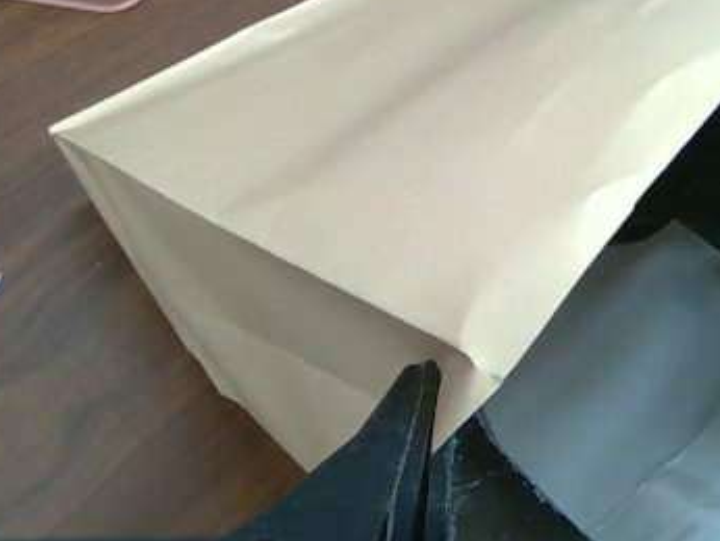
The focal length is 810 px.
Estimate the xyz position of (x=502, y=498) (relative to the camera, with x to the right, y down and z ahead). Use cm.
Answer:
(1.5, 2.4, 8.6)

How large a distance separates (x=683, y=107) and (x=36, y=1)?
355mm

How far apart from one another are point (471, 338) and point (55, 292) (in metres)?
0.29

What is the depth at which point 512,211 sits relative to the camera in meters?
0.13

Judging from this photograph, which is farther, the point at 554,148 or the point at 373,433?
the point at 554,148

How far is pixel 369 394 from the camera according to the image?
0.557 feet

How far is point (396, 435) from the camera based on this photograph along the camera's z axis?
108 mm

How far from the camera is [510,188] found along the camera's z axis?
13.9 centimetres

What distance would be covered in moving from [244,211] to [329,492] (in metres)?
0.11

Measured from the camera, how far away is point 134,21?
410 mm

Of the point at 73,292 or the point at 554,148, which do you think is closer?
the point at 554,148

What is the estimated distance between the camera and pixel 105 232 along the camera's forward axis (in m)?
0.38

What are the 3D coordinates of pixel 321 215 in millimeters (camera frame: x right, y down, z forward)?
(-7, -11, 168)

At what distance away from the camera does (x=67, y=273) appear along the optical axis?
372 mm

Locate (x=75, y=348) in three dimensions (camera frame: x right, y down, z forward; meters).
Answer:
(-0.118, 0.033, 0.364)

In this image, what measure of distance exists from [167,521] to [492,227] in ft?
0.87

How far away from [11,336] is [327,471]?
298 millimetres

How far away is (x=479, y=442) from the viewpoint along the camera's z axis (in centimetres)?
10.4

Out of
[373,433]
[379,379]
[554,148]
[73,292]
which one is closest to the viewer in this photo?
[373,433]

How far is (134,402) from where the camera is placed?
0.36m

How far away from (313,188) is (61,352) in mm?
222

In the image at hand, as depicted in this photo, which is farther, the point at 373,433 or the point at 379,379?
the point at 379,379

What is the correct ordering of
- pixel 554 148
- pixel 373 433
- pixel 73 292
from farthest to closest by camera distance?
pixel 73 292, pixel 554 148, pixel 373 433
